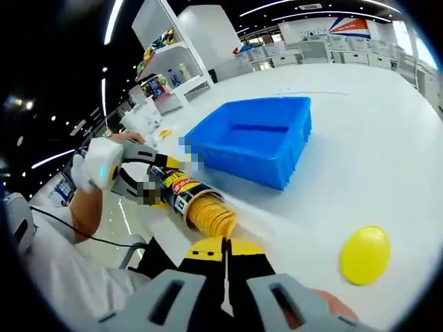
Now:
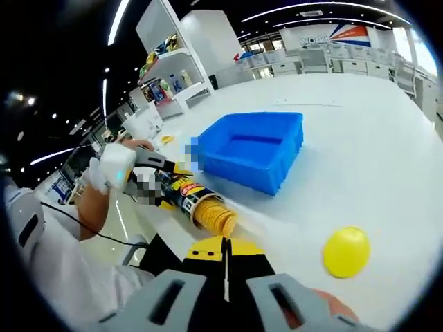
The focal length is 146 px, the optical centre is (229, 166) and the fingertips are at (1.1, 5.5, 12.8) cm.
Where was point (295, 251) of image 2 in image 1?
[307, 255]
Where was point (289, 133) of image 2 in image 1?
[296, 120]
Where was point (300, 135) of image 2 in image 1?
[308, 122]
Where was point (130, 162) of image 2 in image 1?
[115, 156]
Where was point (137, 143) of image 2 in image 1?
[126, 136]
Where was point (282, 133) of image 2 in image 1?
[288, 120]
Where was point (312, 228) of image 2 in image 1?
[326, 228]
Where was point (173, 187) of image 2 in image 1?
[165, 184]
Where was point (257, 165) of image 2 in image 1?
[262, 155]
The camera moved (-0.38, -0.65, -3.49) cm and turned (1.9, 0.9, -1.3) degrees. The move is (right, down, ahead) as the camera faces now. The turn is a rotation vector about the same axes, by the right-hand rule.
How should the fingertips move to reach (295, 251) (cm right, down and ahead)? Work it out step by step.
Same point in image 1: (307, 255)
Lens distortion: too large to triangulate
Depth ≈ 15.8 cm
Right of the camera ≈ 9.0 cm
Down from the camera ≈ 11.5 cm
From the fingertips = (right, down, depth) − fingertips = (9.0, 11.5, 15.8) − (1.1, 5.5, 12.8) = (7.9, 6.0, 3.0) cm
If I closed now, would that point be between the fingertips? no
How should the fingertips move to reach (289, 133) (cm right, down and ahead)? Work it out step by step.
Same point in image 1: (296, 120)
Lens distortion: too large to triangulate
Depth ≈ 22.6 cm
Right of the camera ≈ 10.1 cm
Down from the camera ≈ -5.5 cm
From the fingertips = (right, down, depth) − fingertips = (10.1, -5.5, 22.6) − (1.1, 5.5, 12.8) = (9.0, -11.0, 9.8) cm
If I closed now, would that point be between the fingertips? no
